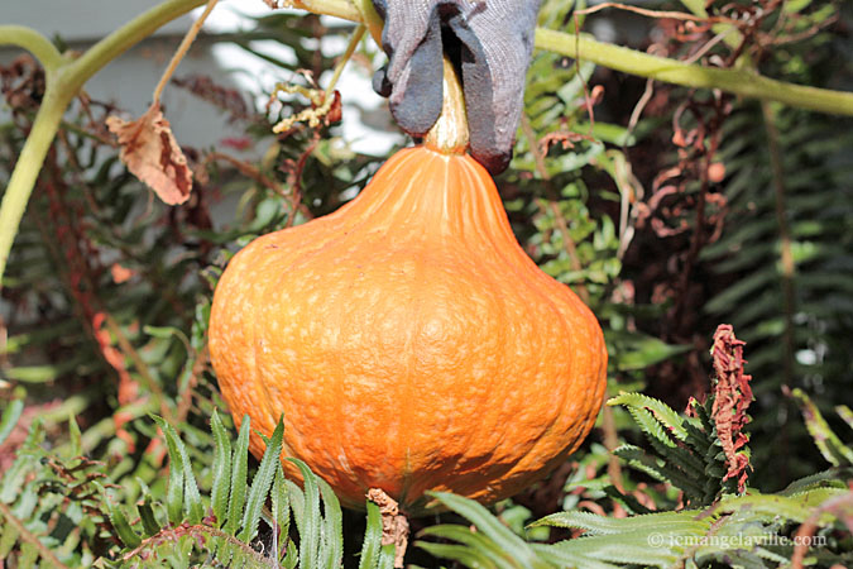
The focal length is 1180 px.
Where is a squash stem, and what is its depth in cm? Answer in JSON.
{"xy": [450, 118], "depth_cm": 61.0}
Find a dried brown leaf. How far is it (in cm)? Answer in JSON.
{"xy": [731, 401], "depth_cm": 51.7}
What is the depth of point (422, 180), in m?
0.595
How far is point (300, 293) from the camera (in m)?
0.551
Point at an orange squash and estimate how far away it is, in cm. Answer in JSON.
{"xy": [411, 339], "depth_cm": 53.3}
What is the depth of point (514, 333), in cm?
55.1
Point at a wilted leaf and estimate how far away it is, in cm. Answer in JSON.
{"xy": [154, 154], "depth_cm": 67.8}
